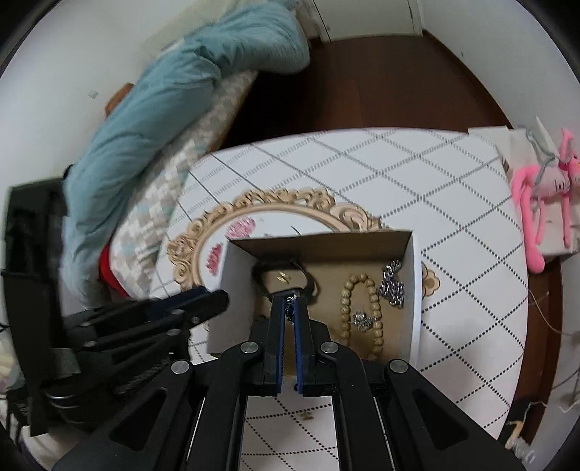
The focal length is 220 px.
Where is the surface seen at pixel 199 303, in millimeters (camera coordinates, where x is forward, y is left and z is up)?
(138, 59, -38)

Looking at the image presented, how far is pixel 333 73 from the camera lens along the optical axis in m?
1.08

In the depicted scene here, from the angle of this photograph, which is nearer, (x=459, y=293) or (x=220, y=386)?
(x=220, y=386)

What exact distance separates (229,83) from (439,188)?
2.238 ft

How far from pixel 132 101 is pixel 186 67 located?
16.6cm

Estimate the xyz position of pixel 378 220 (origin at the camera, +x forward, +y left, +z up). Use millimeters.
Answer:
(239, -103, 29)

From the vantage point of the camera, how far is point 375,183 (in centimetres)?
25.6

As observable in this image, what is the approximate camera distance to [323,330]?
0.09 metres

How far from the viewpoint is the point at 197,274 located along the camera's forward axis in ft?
1.04

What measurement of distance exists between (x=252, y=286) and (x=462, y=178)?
0.30 meters

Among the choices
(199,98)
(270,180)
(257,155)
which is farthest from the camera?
(199,98)

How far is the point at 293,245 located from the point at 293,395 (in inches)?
6.50

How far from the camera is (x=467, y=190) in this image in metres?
0.20

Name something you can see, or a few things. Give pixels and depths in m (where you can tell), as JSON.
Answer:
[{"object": "thin silver chain", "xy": [290, 301]}, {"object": "black band", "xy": [308, 286]}, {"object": "cardboard box", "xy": [415, 290], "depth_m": 0.139}, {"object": "wooden bead bracelet", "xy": [363, 312]}]

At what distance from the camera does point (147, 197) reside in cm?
41.1

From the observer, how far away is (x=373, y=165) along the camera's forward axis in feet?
0.87

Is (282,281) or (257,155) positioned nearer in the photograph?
(282,281)

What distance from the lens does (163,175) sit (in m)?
0.43
